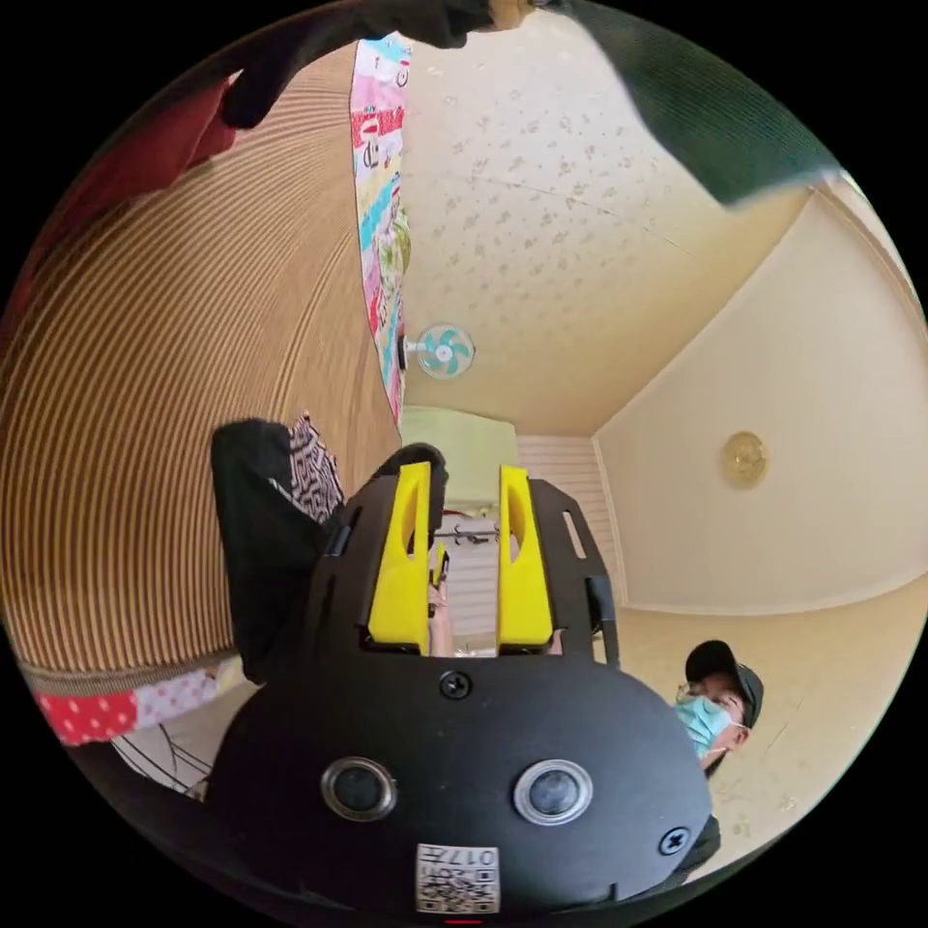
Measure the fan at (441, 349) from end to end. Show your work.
Actual size ~ 35.7 cm
Edges: (423, 370), (460, 328)
Apparent size = sqrt((460 - 423)**2 + (370 - 328)**2) = 56 px
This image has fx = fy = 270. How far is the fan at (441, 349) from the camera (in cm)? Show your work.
Depth = focal length * actual size / apparent size = 270 * 35.7 / 56 = 172.1 cm
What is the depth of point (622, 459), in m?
3.010
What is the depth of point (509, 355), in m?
2.075
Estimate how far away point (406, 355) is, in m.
1.689
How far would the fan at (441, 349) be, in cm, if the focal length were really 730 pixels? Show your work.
Depth = focal length * actual size / apparent size = 730 * 35.7 / 56 = 465.4 cm
